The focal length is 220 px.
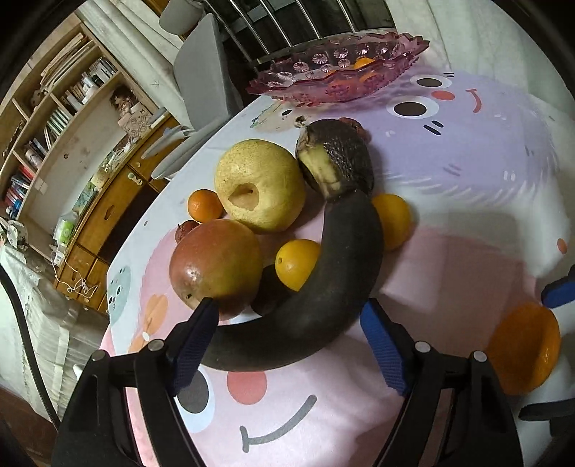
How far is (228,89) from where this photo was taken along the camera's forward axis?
486 millimetres

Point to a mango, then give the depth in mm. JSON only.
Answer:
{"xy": [216, 266], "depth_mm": 124}

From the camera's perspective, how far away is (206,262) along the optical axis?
0.12 meters

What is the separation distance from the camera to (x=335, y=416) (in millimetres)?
95

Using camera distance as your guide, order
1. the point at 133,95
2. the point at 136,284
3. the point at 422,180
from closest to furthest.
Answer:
1. the point at 422,180
2. the point at 136,284
3. the point at 133,95

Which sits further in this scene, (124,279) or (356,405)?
(124,279)

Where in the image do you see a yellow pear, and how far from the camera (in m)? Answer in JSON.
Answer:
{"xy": [262, 183], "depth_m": 0.137}

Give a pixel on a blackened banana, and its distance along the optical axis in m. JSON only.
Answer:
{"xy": [306, 305], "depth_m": 0.107}

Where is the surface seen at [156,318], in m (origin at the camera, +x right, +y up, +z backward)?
(-0.145, -0.083, -0.206)

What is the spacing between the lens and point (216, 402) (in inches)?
5.06

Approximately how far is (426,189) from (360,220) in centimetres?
8.0

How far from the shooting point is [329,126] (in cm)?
14.7

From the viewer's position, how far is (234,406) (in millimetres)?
122

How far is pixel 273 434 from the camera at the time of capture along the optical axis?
101 millimetres

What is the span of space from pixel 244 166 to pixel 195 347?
4.35 inches

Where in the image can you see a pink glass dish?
(323, 72)

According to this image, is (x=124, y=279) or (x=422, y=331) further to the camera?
(x=124, y=279)

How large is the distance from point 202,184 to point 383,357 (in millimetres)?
315

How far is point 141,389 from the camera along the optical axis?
4.6 centimetres

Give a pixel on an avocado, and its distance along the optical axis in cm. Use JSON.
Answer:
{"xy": [345, 158], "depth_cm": 13.3}

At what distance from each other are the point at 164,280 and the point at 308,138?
0.708ft

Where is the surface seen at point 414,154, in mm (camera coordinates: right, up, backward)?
(112, 78, -159)

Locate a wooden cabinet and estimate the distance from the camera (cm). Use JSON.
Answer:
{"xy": [108, 216], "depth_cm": 84.8}
